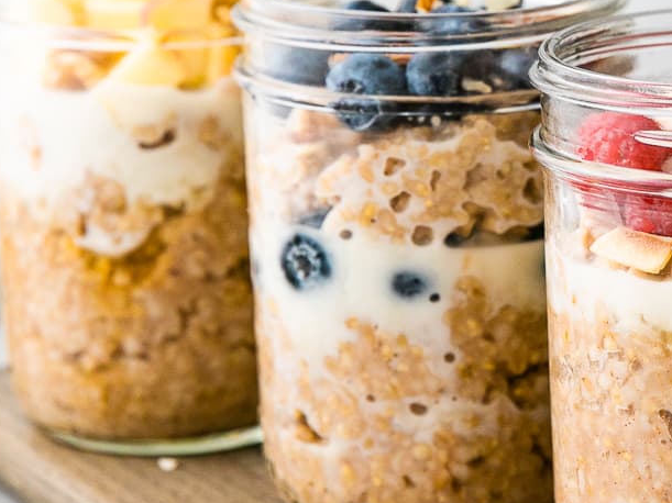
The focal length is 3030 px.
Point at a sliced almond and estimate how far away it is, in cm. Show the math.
Location: (635, 249)
Opposite edges: (591, 243), (670, 255)
Apparent size = sqrt((670 - 591)^2 + (255 - 243)^2) = 80 px
True size: about 1.7 cm
Distance from the camera = focal length * true size / apparent size = 3030 * 1.7 / 80 = 64.4 cm
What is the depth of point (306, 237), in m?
0.713
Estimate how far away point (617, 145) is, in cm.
62.7
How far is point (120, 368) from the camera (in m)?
0.794
